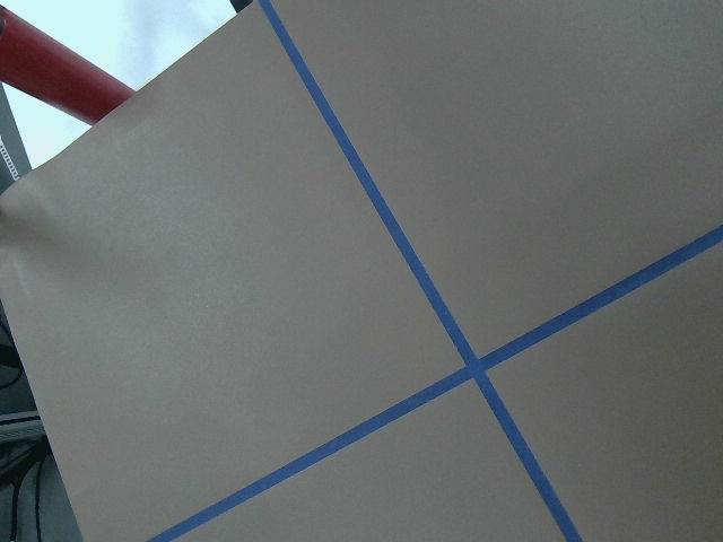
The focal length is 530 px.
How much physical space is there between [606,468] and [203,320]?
349 mm

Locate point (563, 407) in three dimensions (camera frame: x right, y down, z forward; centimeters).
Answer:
(14.6, 9.7, 38.3)

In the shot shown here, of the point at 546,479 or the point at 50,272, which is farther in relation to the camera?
the point at 50,272

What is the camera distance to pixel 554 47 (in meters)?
0.417

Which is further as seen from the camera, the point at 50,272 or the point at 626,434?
the point at 50,272

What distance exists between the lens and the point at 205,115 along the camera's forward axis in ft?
1.670

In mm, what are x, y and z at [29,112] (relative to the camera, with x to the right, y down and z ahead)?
(-445, -217, 701)

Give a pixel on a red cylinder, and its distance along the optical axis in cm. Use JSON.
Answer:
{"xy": [57, 79], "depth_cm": 53.2}

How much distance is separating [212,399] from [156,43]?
0.463m

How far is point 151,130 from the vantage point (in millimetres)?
526

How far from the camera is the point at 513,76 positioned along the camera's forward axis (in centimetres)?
42.4

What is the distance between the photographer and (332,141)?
465 millimetres

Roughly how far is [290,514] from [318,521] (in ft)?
0.080

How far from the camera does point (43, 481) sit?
1.416 metres

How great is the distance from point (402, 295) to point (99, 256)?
31.3 cm

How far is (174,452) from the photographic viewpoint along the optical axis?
47.3 centimetres

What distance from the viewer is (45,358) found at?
530mm

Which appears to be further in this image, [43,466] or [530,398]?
[43,466]
